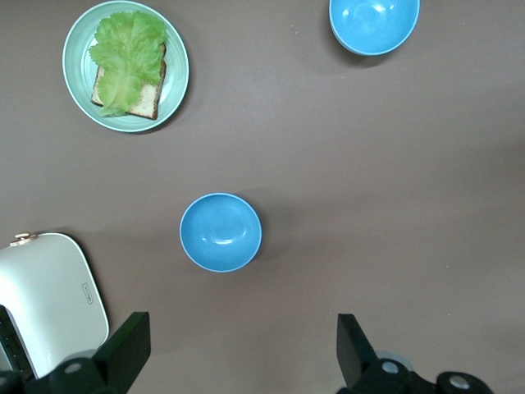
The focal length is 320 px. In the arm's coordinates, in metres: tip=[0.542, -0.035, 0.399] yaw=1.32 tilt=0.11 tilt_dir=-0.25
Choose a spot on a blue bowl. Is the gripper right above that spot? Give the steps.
Blue bowl: at (221, 231)
Where the gripper would land: (259, 190)
Offset right in the image ≈ -0.067 m
Offset up in the image ≈ -0.071 m
Image right, in the arm's axes = (cos(yaw), sin(yaw)) = (cos(1.32), sin(1.32)) = (0.248, 0.969)
Image up, in the arm's axes = (-sin(yaw), cos(yaw)) = (-0.969, 0.248)
Move = offset right × image right + offset up × image up = -0.067 × (0.248, 0.969) + (-0.071) × (-0.969, 0.248) = (0.052, -0.083) m
Target = tip + move = (0.542, -0.035) + (0.052, -0.083) = (0.594, -0.118) m
Distance to move = √(0.052² + (-0.083)²) = 0.098 m
Lined up (within 0.02 m)? 0.098 ≥ 0.02, so no
